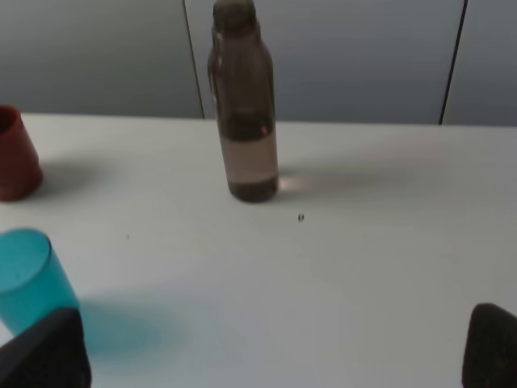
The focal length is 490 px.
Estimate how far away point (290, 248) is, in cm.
52.8
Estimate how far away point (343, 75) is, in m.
0.776
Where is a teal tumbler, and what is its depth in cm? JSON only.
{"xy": [35, 284], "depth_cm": 38.3}
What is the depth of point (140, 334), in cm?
46.8
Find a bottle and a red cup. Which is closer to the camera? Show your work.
Bottle: at (239, 61), depth: about 46.1 cm
Red cup: at (20, 170), depth: about 59.4 cm
Compare the depths: 46.1 < 59.4
Closer to the camera: bottle
